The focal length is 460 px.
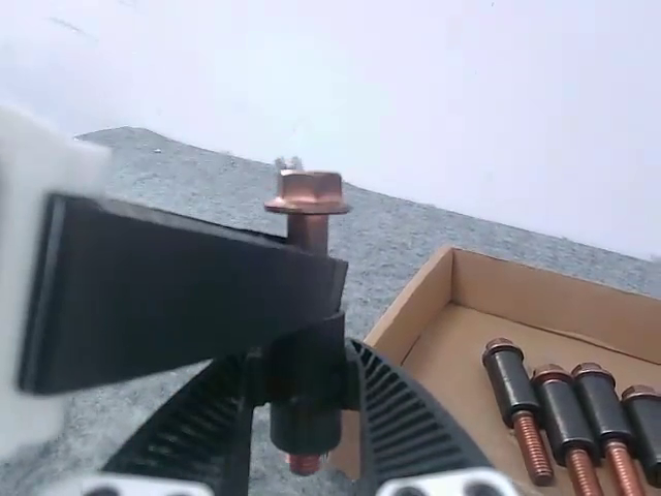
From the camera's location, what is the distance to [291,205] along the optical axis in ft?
0.342

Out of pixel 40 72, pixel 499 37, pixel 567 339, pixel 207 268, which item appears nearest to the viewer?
pixel 207 268

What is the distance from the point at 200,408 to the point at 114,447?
0.136 metres

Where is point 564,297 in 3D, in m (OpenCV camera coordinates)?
(0.129, 0.028, 0.270)

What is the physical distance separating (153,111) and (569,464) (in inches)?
25.68

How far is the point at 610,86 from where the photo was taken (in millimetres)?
358

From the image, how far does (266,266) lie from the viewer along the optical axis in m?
0.088

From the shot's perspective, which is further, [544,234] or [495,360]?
[544,234]

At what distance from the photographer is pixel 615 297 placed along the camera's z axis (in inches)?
10.15

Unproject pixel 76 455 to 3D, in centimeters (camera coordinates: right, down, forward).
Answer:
(-10.9, 8.5, 19.1)

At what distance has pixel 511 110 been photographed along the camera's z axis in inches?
15.86

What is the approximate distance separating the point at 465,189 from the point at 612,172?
0.124 meters

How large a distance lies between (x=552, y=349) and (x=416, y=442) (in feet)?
0.699

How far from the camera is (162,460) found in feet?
0.251

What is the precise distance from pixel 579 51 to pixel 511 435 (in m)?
0.300

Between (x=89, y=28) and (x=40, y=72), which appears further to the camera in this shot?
(x=40, y=72)

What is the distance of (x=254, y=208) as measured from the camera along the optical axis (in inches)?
17.64

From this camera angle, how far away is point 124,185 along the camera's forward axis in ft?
1.590

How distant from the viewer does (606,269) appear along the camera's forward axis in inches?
14.50

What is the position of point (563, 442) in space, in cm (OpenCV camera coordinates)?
(9.1, 8.0, 19.2)

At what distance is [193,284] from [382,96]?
42.7cm

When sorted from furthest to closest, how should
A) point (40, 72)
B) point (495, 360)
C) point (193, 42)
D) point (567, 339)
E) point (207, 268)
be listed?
point (40, 72) → point (193, 42) → point (567, 339) → point (495, 360) → point (207, 268)

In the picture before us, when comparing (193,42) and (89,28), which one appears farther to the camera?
(89,28)
